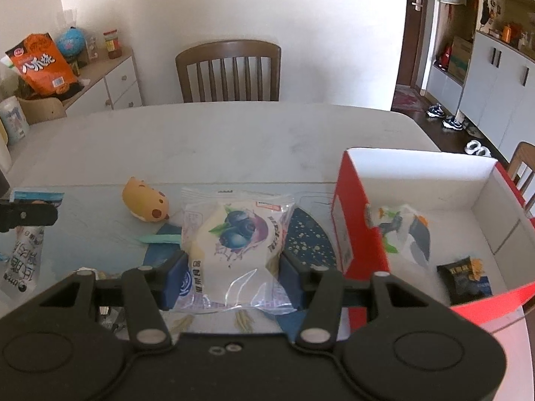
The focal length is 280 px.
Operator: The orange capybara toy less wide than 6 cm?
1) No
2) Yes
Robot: 2)
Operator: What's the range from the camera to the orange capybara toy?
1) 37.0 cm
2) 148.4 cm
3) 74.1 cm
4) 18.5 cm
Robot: 1)
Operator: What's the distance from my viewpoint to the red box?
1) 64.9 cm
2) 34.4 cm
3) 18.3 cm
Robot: 2)
